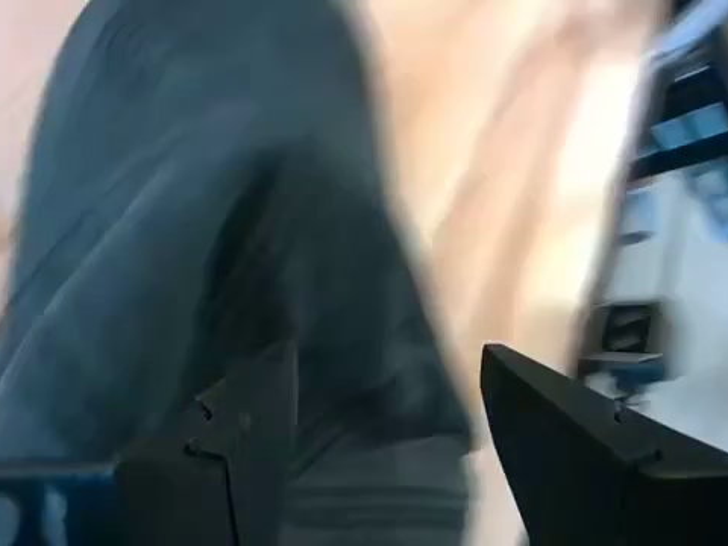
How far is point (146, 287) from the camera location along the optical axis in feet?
0.570

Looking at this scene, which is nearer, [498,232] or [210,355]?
[210,355]

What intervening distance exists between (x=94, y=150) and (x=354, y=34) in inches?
5.52

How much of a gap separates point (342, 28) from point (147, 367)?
0.182 metres

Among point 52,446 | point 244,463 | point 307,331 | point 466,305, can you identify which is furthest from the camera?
point 466,305

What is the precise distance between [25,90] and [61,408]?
107mm

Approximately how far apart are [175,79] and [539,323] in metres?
0.253

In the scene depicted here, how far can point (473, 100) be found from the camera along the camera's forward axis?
1.010ft

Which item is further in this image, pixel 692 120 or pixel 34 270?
pixel 692 120

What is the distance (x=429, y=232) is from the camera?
271 millimetres

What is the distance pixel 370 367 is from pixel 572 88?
0.289m

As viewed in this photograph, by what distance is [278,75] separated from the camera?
0.706 feet

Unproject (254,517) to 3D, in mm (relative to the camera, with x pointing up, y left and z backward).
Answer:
(-36, 16, -71)

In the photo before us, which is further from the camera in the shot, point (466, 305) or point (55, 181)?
point (466, 305)

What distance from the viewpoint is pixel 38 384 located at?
150mm

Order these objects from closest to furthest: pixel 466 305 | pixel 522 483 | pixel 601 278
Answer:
1. pixel 522 483
2. pixel 466 305
3. pixel 601 278

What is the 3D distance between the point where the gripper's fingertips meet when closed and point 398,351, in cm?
13.3

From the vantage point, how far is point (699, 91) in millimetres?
570

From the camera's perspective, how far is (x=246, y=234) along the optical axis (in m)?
0.200

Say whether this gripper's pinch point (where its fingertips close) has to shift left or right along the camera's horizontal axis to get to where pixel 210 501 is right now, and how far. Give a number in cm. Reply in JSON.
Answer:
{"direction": "left", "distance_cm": 2.4}

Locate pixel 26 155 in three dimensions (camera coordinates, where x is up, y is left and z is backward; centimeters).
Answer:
(3.9, 11.3, -16.0)

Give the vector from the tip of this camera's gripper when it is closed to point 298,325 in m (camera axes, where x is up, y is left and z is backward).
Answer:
(-0.002, 0.036, -0.101)

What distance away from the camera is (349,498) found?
22.0 cm

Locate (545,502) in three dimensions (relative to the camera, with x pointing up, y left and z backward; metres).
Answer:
(-0.038, -0.030, -0.080)

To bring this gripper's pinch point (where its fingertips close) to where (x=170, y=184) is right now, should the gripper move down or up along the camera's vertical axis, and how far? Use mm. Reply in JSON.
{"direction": "up", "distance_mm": 53}

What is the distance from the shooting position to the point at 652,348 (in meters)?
0.288

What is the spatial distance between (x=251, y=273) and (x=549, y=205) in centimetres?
23.2
